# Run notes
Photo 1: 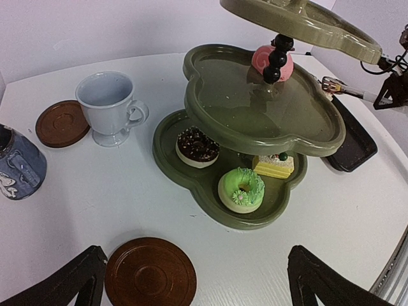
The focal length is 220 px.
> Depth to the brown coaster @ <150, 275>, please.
22.3 cm
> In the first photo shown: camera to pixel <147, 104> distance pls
41.1 cm
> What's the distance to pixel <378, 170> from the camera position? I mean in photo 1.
43.7 cm
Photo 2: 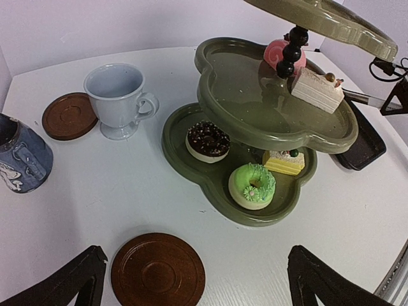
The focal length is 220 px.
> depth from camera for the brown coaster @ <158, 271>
22.2 cm
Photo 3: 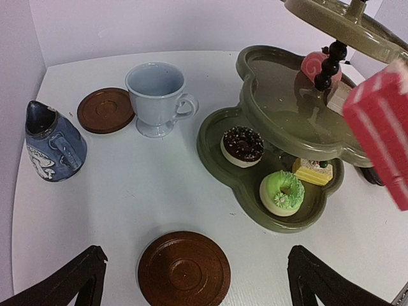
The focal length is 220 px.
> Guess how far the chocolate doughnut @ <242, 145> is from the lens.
32.5 cm
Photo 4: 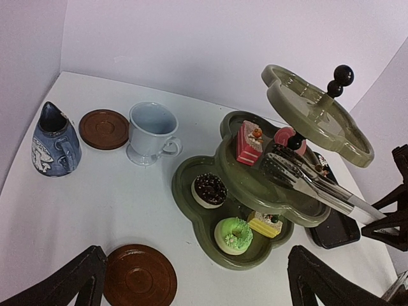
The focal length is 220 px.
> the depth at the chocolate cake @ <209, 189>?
39.2 cm
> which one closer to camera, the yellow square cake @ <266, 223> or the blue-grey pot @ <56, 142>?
the blue-grey pot
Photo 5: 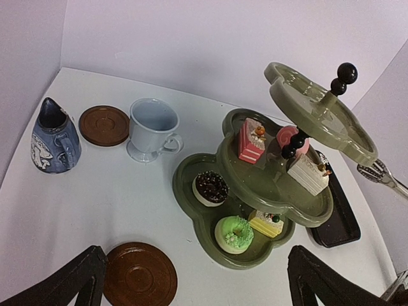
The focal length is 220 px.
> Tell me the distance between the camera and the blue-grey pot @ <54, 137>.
26.9 cm
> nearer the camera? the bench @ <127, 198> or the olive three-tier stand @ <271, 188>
the olive three-tier stand
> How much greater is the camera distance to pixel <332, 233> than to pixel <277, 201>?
21.4 cm
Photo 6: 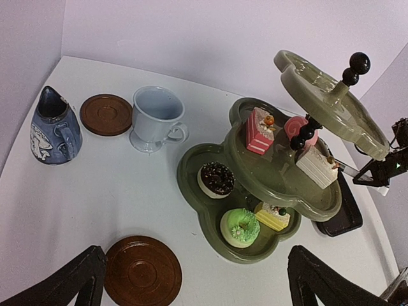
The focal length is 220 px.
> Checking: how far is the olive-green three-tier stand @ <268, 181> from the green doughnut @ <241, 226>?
11.9 cm
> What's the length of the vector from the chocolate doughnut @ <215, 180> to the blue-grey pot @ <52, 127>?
27.4 cm
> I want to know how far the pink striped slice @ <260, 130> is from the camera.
27.8 cm
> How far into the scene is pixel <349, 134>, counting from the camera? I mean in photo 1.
49.5 cm
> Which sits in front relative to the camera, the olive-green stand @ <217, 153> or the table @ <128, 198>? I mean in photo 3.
the table
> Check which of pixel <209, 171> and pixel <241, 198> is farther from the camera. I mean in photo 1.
pixel <209, 171>
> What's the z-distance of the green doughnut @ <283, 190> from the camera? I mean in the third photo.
29.5 cm
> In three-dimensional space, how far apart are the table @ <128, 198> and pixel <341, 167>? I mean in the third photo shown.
37.8 cm
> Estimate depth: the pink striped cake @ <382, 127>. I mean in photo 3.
6.2 cm
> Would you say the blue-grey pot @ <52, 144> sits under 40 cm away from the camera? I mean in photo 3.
yes
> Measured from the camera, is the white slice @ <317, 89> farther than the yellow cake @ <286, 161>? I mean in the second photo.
no
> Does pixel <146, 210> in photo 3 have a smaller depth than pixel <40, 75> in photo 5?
yes
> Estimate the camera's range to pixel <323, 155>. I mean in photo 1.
21.5 cm
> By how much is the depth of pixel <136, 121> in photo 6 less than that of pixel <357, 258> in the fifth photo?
11.5 cm
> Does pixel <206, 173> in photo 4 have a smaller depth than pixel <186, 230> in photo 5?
no
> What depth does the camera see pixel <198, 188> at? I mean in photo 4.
38.7 cm
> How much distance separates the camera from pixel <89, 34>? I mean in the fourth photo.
45.8 cm
